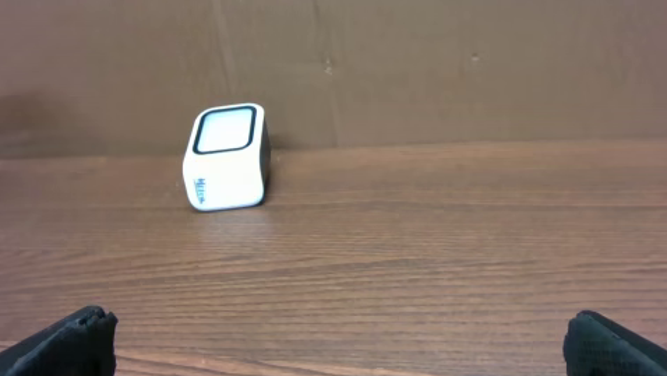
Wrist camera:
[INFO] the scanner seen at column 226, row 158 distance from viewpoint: 51.6 centimeters
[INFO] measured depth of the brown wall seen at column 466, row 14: 53.0 centimeters
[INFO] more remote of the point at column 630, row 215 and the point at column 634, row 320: the point at column 630, row 215
